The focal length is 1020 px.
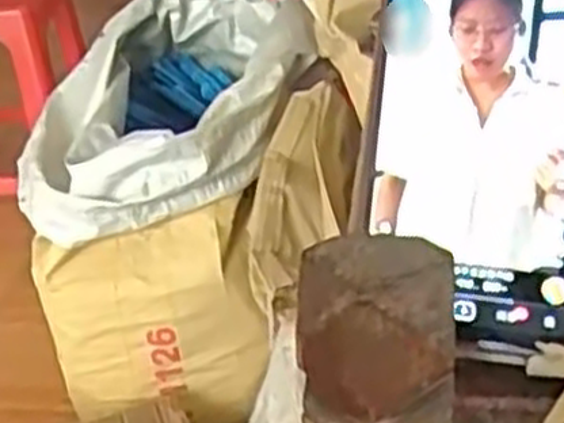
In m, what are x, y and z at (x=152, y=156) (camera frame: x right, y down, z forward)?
(-0.126, -0.053, 0.989)

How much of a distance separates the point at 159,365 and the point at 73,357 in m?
0.103

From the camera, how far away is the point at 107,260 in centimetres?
107.6

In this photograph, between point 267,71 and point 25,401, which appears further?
point 25,401

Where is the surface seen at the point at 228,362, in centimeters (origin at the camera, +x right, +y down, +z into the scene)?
(-5.7, 16.0, 110.6)

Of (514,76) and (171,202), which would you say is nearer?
(514,76)

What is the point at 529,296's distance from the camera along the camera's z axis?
1.121 feet

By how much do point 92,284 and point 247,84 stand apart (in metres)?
0.263

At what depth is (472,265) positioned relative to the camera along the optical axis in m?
0.346

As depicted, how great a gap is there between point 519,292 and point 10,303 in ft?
5.236

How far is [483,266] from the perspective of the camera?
13.59 inches

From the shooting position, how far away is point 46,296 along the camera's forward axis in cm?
110.6

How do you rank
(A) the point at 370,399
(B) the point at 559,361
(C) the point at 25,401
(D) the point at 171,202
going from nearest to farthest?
(A) the point at 370,399
(B) the point at 559,361
(D) the point at 171,202
(C) the point at 25,401

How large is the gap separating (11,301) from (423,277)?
64.52 inches

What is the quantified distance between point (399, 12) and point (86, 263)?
778mm

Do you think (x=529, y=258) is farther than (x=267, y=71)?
No

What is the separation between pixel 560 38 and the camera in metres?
0.341

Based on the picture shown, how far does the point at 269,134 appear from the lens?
103.8 cm

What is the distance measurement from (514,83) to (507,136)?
1.8 centimetres

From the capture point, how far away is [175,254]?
1.059 m

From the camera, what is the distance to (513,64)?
1.130 feet

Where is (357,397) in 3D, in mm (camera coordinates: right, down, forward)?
(21, 52, 292)

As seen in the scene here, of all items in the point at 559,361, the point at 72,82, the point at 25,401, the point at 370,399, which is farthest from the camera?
the point at 25,401
